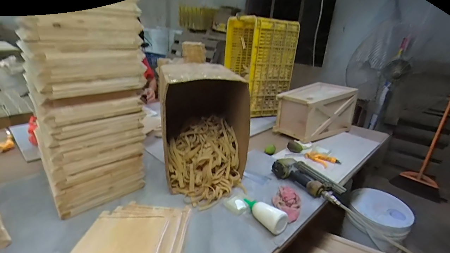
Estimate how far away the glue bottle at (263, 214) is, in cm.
71.7
